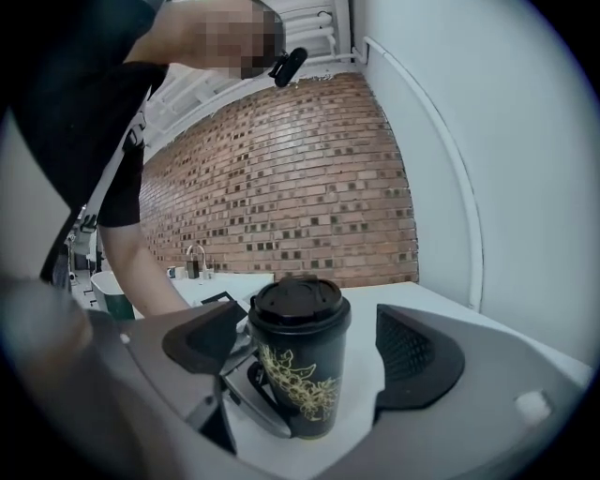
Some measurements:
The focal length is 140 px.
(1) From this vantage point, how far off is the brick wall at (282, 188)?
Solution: 0.845 m.
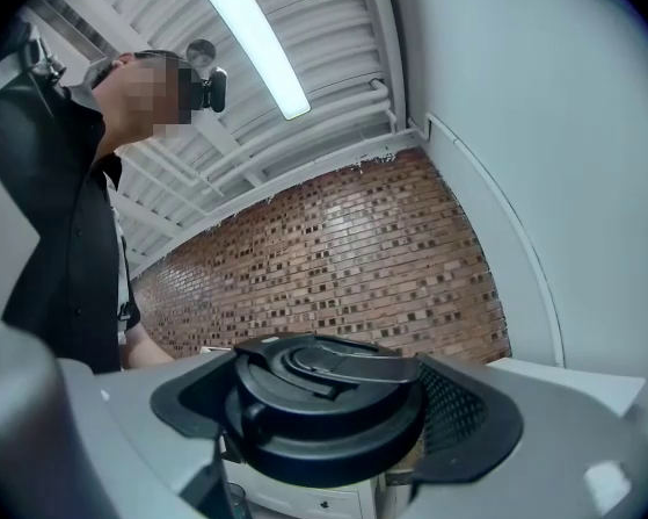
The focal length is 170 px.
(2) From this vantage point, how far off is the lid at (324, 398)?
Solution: 0.069 m.
